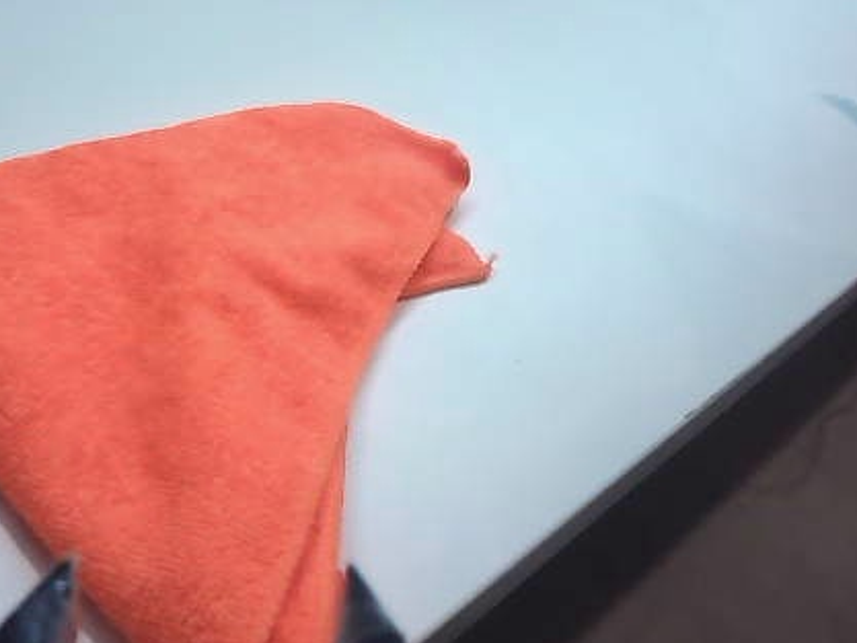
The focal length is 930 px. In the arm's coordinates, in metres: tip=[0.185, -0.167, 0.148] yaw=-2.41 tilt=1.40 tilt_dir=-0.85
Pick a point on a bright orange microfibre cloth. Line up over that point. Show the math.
Bright orange microfibre cloth: pixel (140, 319)
Spot straight below the gripper: below the image
Offset right in the image ≈ -0.031 m
Offset up in the image ≈ 0.148 m
Image right, in the arm's axes = (cos(yaw), sin(yaw)) = (cos(-2.41), sin(-2.41)) = (-0.744, -0.668)
Image up, in the arm's axes = (-sin(yaw), cos(yaw)) = (0.668, -0.744)
Move = offset right · image right + offset up · image up = -0.031 · (-0.744, -0.668) + 0.148 · (0.668, -0.744) = (0.122, -0.089) m
Target = tip + move = (0.185, -0.167) + (0.122, -0.089) = (0.307, -0.256) m
Distance to move = √(0.122² + (-0.089)²) = 0.151 m
Lined up already (within 0.02 m)? 0.151 ≥ 0.02, so no
